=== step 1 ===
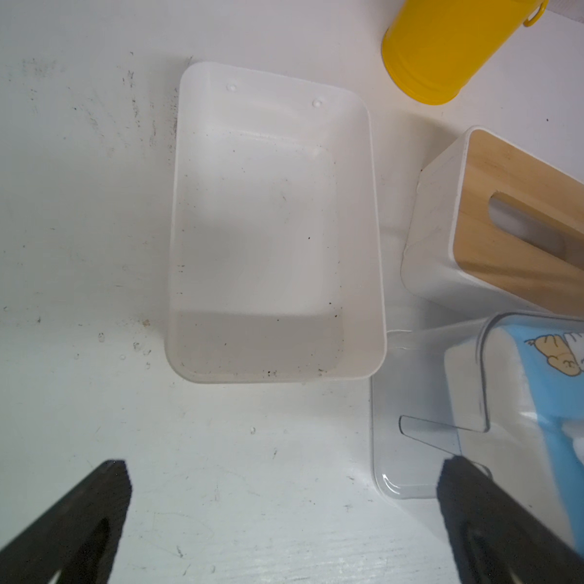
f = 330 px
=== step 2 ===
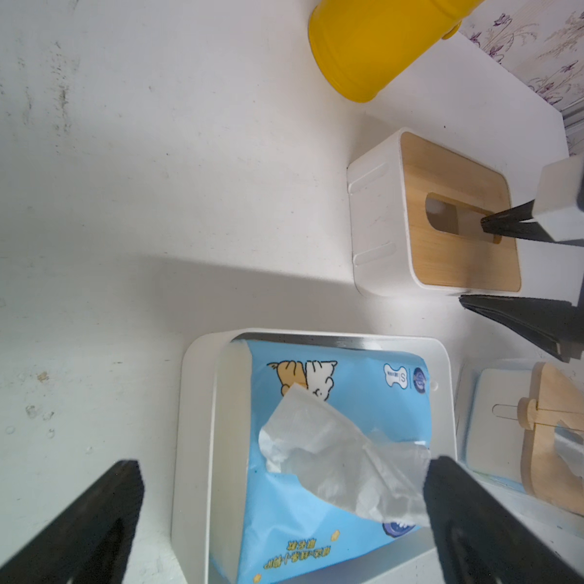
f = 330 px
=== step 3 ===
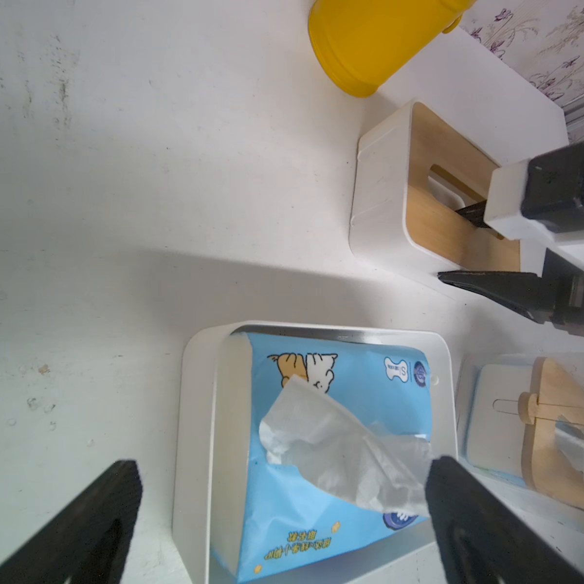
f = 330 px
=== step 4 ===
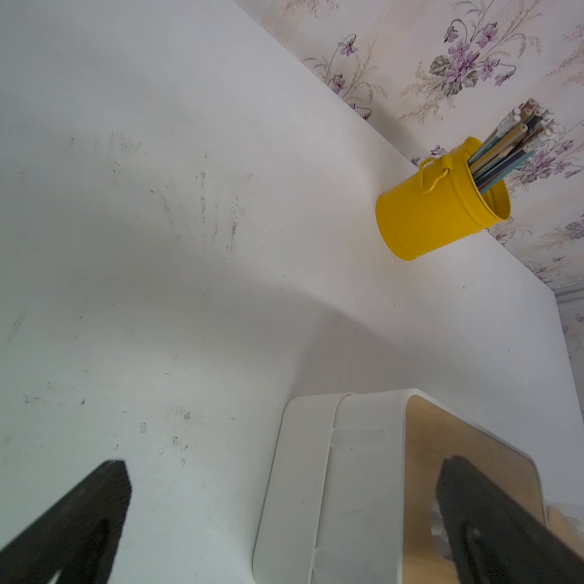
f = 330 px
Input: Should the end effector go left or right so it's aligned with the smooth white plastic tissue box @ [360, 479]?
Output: Right
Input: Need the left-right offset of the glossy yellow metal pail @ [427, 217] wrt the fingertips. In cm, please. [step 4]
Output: Right 15.7 cm
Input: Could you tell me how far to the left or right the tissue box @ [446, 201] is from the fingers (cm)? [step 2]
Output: Right 13.4 cm
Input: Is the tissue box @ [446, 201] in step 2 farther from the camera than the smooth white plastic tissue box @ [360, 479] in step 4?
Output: Yes
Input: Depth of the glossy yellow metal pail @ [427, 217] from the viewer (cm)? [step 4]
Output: 36.5 cm
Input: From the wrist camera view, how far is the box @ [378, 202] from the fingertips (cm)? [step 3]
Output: 21.4 cm
